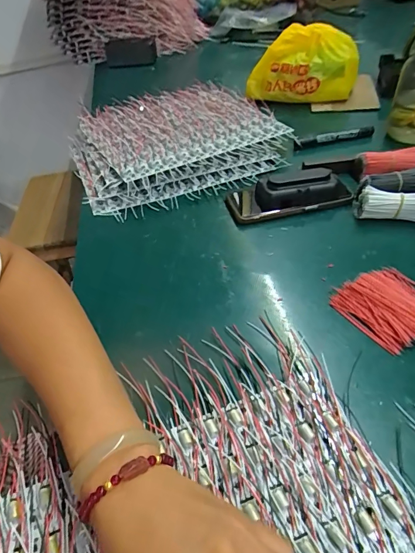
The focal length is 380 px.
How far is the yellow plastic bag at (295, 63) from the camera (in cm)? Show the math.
Edges: (250, 72), (358, 71)
Physical size ≈ 21.0 cm
Size in the image = √((358 - 250)² + (72 - 71)²) = 108 px
Distance = focal length × physical size / size in the image = 380 × 21.0 / 108 = 73.9 cm
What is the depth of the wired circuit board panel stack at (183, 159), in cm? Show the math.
Edges: (84, 191), (291, 128)
Physical size ≈ 38.3 cm
Size in the image = √((291 - 84)² + (191 - 128)²) = 216 px
Distance = focal length × physical size / size in the image = 380 × 38.3 / 216 = 67.4 cm
